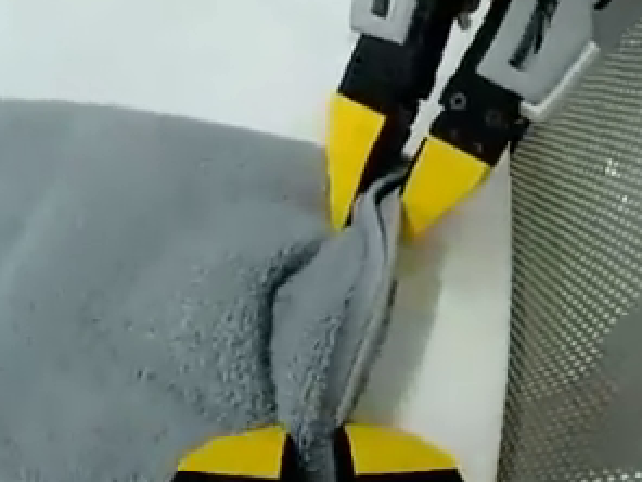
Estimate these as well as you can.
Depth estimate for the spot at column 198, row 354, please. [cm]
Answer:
13.1cm
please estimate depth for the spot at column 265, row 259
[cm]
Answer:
14.8cm
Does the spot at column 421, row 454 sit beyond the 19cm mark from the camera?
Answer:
nope
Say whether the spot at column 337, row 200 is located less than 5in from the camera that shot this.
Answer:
nope
